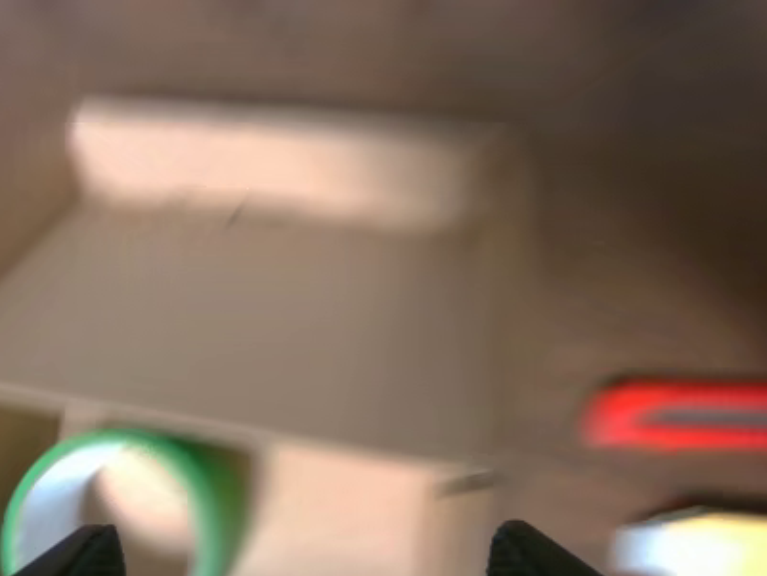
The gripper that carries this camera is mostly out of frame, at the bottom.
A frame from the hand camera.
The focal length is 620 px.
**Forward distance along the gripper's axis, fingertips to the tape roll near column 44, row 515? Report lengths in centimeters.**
About 13.4 centimeters along the axis.

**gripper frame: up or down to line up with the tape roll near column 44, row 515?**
In the gripper's own frame, the vertical direction toward the tape roll near column 44, row 515 is down.

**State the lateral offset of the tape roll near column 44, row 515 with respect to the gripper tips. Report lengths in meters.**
For the tape roll near column 44, row 515: 0.110 meters to the left.

